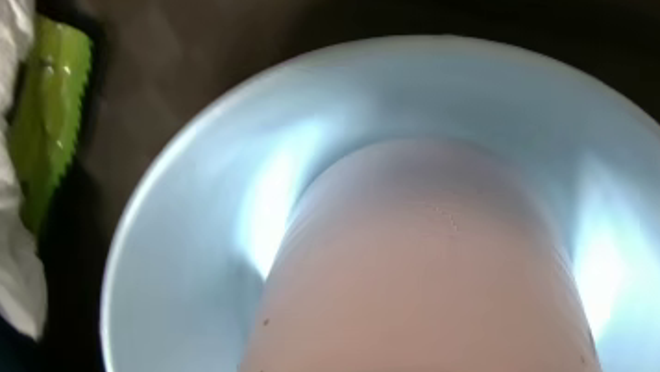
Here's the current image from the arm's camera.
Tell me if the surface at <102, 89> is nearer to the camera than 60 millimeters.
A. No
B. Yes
A.
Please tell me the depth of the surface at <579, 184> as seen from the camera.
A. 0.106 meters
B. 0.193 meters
A.
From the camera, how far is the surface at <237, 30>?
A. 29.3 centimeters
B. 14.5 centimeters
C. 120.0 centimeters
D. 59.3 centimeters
B.
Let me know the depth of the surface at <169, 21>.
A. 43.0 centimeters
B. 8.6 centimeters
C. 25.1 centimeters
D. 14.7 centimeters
D.
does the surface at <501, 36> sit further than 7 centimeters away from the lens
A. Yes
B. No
A.
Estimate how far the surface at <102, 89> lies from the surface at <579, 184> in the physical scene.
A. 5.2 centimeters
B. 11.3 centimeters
B.
